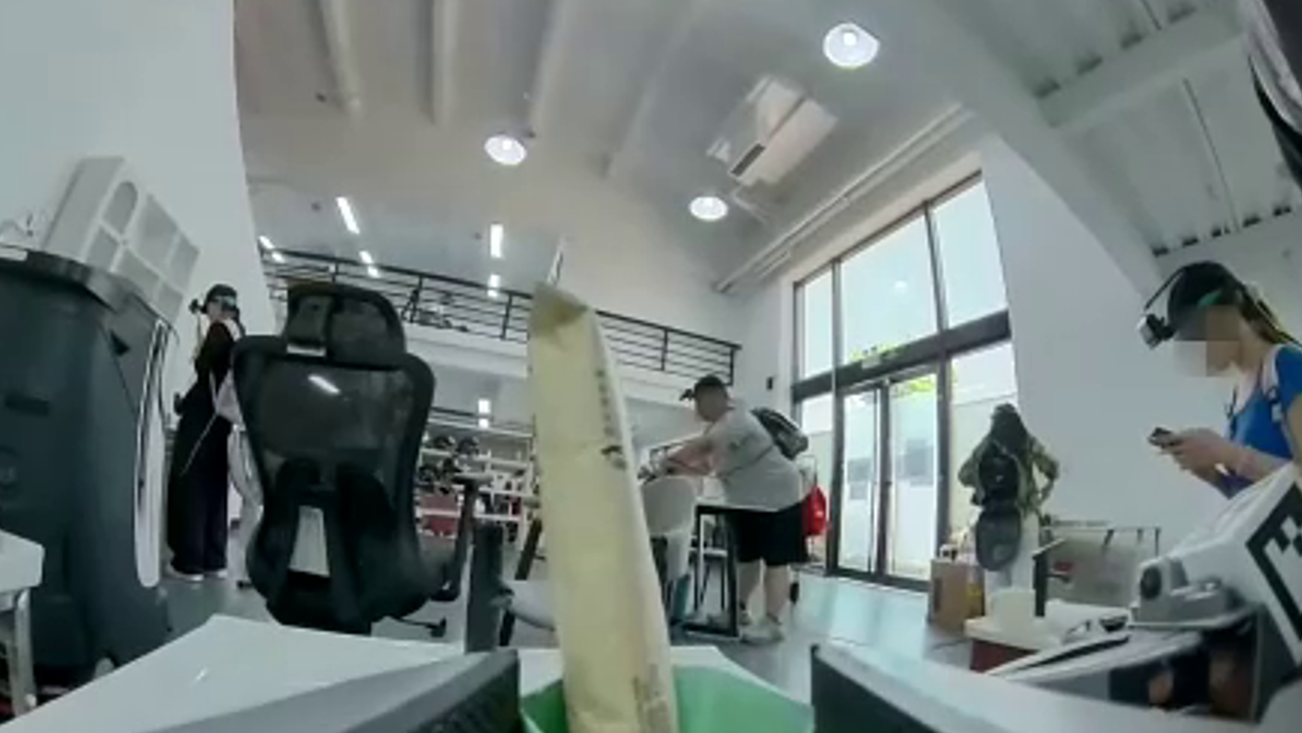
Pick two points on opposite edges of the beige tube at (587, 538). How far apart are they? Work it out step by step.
Real span ≈ 2.4 cm
Endpoints: (549, 544), (644, 530)
Apparent span = √((644 − 549)² + (544 − 530)²) = 96 px
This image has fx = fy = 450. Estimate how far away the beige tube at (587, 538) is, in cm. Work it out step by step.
Depth = focal length × real span ÷ apparent span = 450 × 2.4 ÷ 96 = 11.2 cm
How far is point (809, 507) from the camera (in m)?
5.214
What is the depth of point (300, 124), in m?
4.400
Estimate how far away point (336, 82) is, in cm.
407.0
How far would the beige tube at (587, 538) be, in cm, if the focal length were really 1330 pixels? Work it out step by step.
Depth = focal length × real span ÷ apparent span = 1330 × 2.4 ÷ 96 = 33.2 cm
